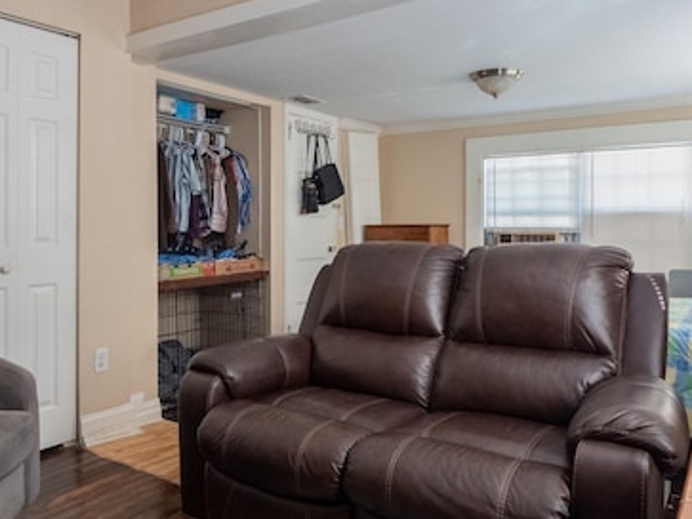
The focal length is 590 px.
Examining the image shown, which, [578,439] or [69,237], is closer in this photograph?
[578,439]

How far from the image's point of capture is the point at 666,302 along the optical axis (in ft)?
7.12

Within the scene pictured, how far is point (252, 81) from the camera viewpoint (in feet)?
13.7

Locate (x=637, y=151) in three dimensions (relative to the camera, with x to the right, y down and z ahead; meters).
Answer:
(2.51, -0.94, 5.15)

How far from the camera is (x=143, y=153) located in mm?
3416

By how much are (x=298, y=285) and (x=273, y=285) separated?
359 mm

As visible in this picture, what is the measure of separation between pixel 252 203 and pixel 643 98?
332cm

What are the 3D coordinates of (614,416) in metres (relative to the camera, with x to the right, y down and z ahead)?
(0.70, 0.41, 1.59)

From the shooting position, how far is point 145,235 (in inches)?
136

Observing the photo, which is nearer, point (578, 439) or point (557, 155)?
point (578, 439)

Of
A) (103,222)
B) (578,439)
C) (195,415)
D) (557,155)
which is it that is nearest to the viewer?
(578,439)

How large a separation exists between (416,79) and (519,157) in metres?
1.86

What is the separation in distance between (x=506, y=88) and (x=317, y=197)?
5.88 feet

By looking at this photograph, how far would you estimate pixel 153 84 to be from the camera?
11.4 ft

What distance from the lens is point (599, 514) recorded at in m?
1.48

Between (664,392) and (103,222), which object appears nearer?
(664,392)

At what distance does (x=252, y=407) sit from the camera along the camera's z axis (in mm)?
2141

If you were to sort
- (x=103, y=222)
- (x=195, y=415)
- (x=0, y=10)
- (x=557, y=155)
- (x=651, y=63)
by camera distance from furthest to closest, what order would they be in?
(x=557, y=155), (x=651, y=63), (x=103, y=222), (x=0, y=10), (x=195, y=415)

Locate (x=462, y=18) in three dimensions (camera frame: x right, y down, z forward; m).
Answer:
(0.60, -1.25, 3.05)

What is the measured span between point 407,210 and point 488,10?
11.7ft

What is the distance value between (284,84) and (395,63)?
2.95 ft

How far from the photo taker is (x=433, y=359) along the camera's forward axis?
235 centimetres

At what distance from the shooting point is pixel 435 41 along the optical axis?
344 centimetres
